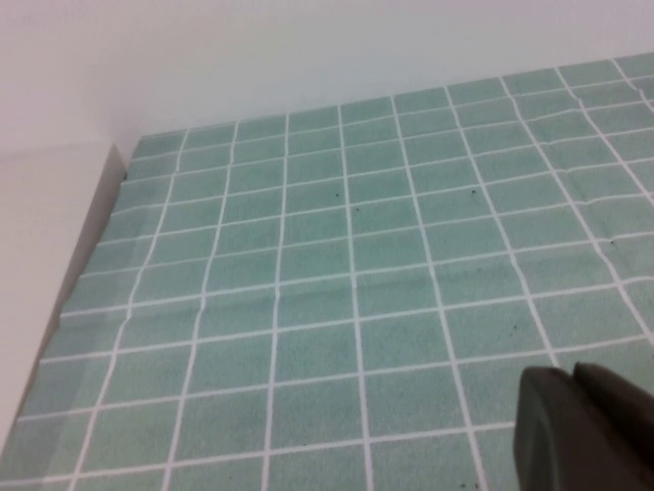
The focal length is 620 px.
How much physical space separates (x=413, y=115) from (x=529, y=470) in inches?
16.23

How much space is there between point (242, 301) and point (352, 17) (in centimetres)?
24.9

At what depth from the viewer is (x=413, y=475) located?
0.869 feet

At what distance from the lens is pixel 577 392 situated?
3.93 inches

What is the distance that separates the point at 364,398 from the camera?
297mm

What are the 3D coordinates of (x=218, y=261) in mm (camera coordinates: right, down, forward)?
(-71, 7, 395)

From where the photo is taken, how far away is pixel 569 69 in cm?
50.2

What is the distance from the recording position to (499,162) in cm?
42.4

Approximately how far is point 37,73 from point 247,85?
0.171 m

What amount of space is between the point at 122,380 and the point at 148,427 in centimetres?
3.8

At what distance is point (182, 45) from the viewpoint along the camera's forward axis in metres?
0.496

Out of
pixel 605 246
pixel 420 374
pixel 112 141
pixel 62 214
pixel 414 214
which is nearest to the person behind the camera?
pixel 420 374

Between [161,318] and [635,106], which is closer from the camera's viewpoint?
[161,318]

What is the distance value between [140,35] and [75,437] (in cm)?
31.9

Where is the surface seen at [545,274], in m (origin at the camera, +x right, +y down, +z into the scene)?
(0.116, 0.013, 0.338)

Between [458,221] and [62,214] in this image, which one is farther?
[62,214]

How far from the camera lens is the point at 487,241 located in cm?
36.5

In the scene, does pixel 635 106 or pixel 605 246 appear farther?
pixel 635 106

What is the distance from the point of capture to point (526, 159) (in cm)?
42.2

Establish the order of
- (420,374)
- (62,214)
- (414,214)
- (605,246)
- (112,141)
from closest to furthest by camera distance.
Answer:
(420,374) → (605,246) → (414,214) → (62,214) → (112,141)

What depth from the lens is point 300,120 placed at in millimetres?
519

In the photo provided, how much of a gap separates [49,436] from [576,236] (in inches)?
11.84

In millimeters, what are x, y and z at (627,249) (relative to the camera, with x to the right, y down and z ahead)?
(163, -1, 342)
